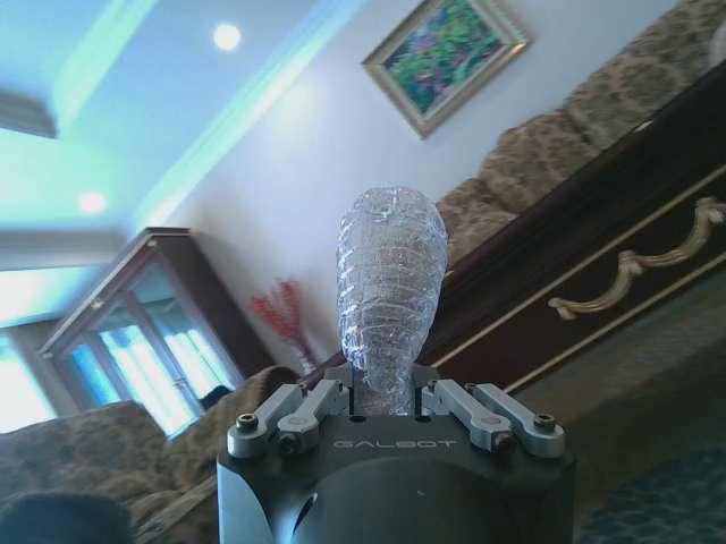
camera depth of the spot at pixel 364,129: 287 centimetres
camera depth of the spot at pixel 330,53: 292 centimetres
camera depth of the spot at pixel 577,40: 239 centimetres
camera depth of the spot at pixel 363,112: 286 centimetres
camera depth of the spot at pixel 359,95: 287 centimetres
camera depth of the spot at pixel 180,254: 318 centimetres
